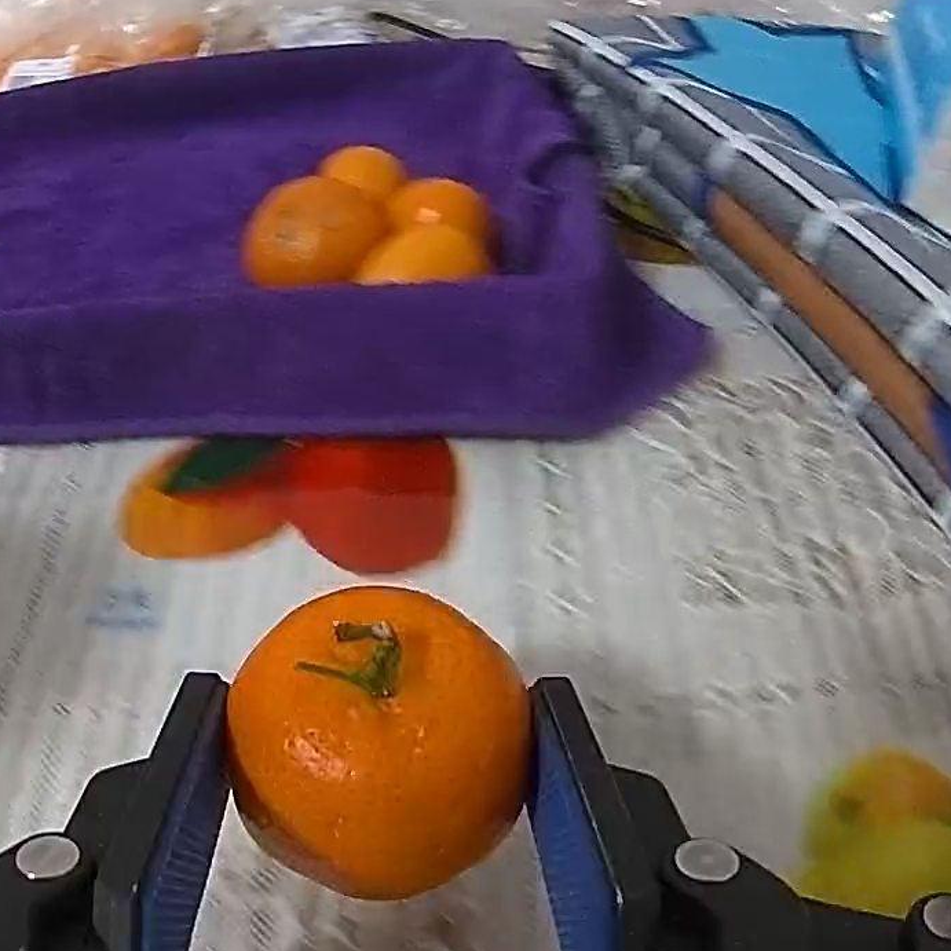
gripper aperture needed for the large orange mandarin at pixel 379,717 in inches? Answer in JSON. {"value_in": 1.6}
